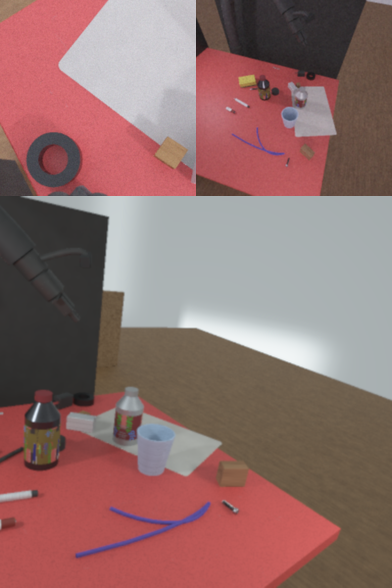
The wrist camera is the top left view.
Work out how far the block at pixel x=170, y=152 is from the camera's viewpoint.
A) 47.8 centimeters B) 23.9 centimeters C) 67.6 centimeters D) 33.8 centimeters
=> D
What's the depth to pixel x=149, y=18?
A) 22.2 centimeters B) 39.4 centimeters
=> B
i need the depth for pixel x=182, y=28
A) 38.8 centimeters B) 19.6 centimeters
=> A
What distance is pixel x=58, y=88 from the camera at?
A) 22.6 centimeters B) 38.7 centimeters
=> B
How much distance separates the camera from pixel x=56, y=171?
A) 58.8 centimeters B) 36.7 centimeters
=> B
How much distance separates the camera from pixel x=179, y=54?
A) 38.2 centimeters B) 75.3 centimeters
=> A
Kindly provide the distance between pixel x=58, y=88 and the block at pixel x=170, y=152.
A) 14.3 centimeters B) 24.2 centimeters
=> A
